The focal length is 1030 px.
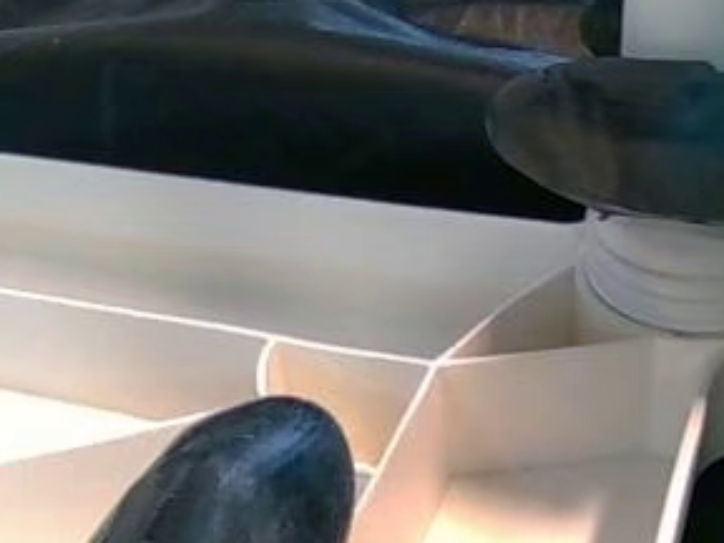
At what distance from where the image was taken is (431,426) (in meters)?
0.191

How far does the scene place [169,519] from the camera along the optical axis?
2.81 inches

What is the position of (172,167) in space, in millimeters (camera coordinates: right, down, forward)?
(-52, -28, 293)

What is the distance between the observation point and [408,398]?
19.4 centimetres

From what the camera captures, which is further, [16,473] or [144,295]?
[144,295]

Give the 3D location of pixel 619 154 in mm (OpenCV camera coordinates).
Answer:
(41, -18, 163)

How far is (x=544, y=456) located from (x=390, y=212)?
67 millimetres

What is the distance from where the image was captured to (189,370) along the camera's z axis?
0.713 feet

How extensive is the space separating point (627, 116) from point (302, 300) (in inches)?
4.32

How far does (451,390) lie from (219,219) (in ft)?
0.286

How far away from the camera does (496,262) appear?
226 millimetres

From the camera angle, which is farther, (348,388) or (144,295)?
(144,295)

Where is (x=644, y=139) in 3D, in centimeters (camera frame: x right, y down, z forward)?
(4.4, -2.0, 15.9)

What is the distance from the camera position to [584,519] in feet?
0.611

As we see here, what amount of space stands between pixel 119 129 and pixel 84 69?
0.73 inches

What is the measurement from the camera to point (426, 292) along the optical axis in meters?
0.236

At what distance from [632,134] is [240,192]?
0.112m

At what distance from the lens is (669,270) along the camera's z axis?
18.2cm

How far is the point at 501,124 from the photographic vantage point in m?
0.184
